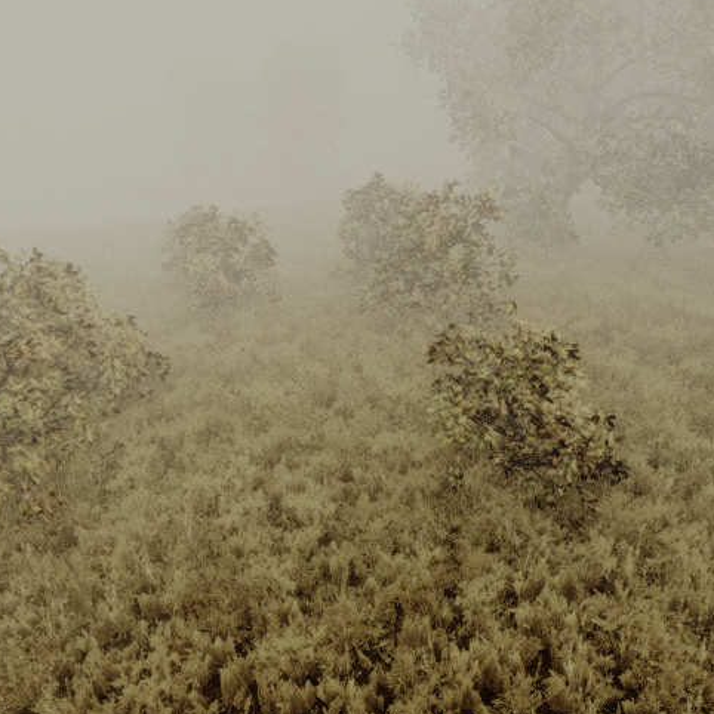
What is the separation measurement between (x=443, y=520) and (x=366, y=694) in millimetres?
1826

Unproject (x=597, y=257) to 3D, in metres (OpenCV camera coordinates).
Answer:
(7.88, -3.27, 15.96)

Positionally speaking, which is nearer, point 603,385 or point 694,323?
point 603,385

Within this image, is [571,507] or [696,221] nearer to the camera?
[571,507]

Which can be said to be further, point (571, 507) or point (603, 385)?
point (603, 385)

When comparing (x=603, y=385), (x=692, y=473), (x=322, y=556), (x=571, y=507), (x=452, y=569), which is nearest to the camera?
(x=452, y=569)

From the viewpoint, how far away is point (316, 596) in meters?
4.47

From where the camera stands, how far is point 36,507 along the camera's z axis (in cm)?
466

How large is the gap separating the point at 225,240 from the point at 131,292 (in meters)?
3.56

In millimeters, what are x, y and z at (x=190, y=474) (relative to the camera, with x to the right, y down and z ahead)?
(-2010, 1417, 5599)

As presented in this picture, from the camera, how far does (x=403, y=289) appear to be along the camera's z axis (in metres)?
10.8

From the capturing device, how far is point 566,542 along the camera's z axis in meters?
5.24

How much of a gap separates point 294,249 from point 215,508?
1378 cm

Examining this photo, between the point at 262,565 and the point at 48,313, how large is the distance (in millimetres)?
5055

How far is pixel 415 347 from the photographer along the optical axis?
9518mm

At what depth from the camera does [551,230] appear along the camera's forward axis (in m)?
16.3

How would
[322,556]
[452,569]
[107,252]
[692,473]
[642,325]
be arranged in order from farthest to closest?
[107,252], [642,325], [692,473], [322,556], [452,569]

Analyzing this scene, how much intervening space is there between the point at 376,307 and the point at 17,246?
18618mm

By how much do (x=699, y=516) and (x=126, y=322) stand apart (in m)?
7.70

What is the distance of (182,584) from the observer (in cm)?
411

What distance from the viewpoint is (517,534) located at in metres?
5.06

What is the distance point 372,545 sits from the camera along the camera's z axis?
4.77m
